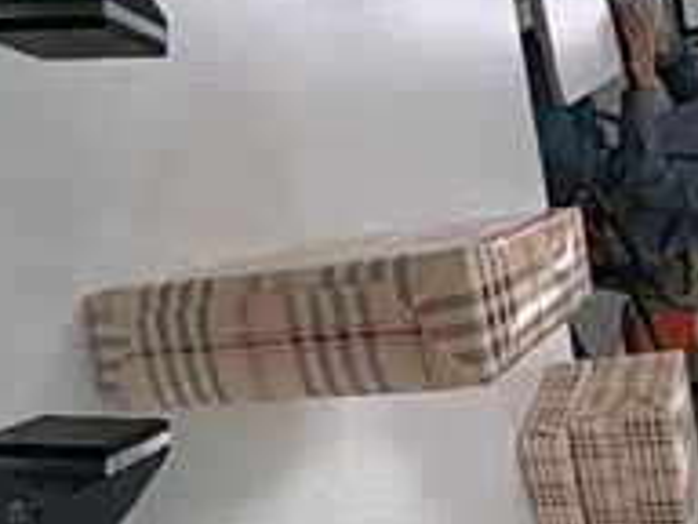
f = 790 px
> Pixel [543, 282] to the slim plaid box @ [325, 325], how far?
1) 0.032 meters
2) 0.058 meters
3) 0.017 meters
2) 0.058 meters
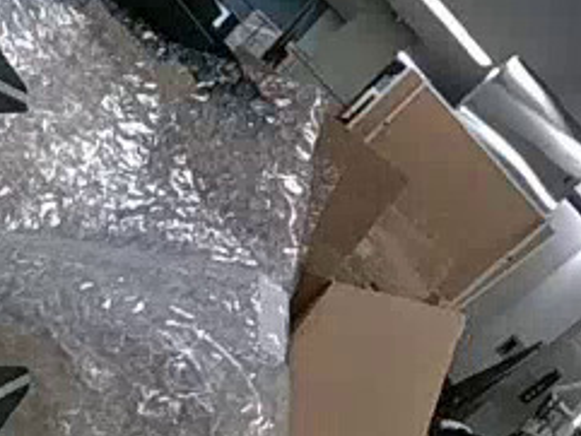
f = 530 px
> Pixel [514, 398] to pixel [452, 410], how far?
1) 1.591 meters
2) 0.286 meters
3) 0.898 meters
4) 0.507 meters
4) 0.507 meters
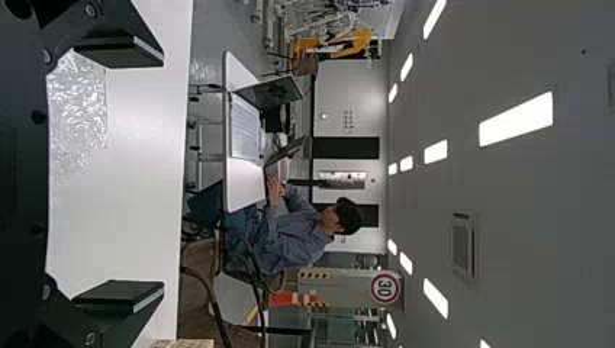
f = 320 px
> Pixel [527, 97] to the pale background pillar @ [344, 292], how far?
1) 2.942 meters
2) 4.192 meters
2) 4.192 meters
